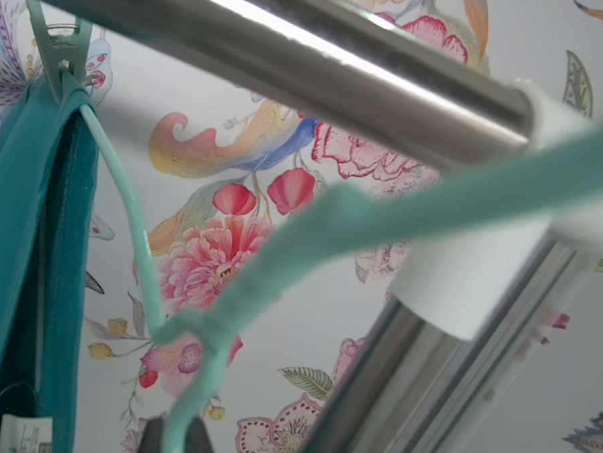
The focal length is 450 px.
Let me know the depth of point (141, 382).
About 45.8 centimeters
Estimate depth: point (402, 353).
About 14.2 centimeters
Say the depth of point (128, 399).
About 46.1 centimeters
